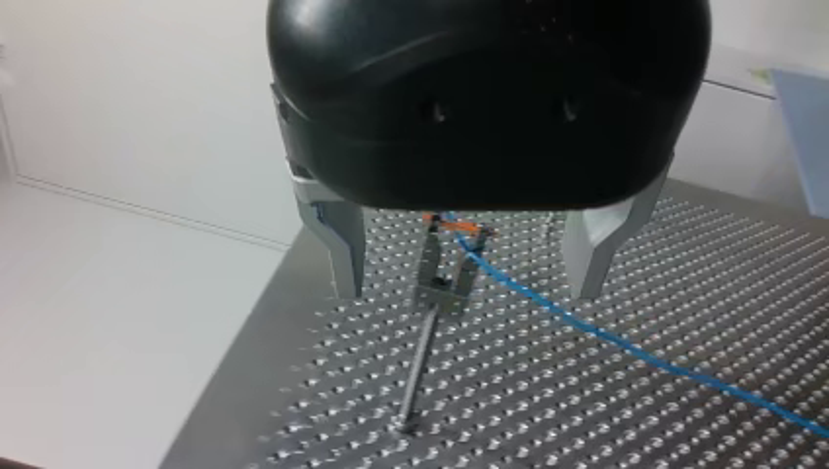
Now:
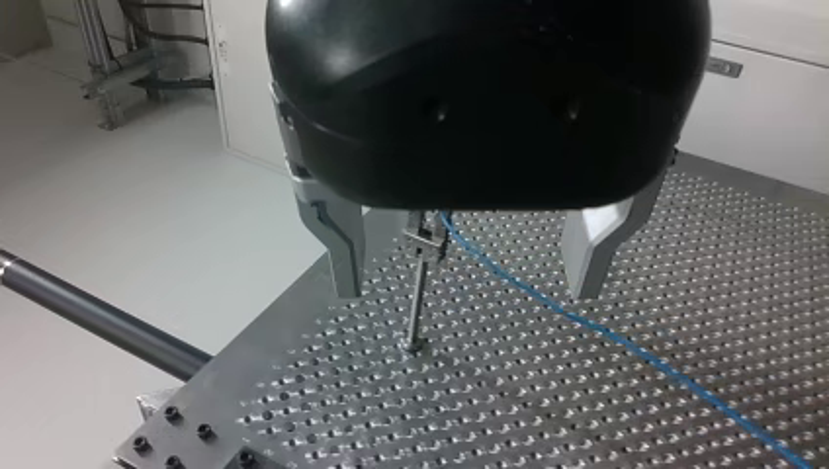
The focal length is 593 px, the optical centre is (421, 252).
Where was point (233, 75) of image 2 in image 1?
[17, 85]
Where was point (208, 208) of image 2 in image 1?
[0, 254]
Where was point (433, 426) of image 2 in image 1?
out of view
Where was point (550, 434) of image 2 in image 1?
out of view
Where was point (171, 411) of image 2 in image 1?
out of view
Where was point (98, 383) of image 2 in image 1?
out of view
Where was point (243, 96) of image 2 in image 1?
[34, 113]
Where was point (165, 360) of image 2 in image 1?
out of view
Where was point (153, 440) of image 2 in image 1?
out of view
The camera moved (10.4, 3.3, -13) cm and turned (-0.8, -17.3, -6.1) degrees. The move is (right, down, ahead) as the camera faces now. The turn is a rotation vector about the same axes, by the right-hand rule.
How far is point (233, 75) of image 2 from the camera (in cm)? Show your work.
Same point in image 1: (17, 85)
Lens distortion: small
With the camera's turn undone = (17, 85) rotated by (0.8, 17.3, 6.1) degrees = (256, 71)
Disparity in x = 256 - 233 = 23 px
Pixels from centre = 256 - 421 = -165 px
Depth = (focal length × move right - pixels from centre × move ahead) / disparity = (593 × 10.4 - (-165) × (-13)) / 23 = (6167.2 - 2145) / 23 = 4022.2 / 23 = 174.9 cm
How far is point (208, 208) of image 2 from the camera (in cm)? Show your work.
Same point in image 1: (0, 254)
Lens distortion: small
With the camera's turn undone = (0, 254) rotated by (0.8, 17.3, 6.1) degrees = (229, 216)
Disparity in x = 229 - 208 = 21 px
Pixels from centre = 229 - 421 = -192 px
Depth = (focal length × move right - pixels from centre × move ahead) / disparity = (593 × 10.4 - (-192) × (-13)) / 21 = (6167.2 - 2496) / 21 = 3671.2 / 21 = 174.8 cm
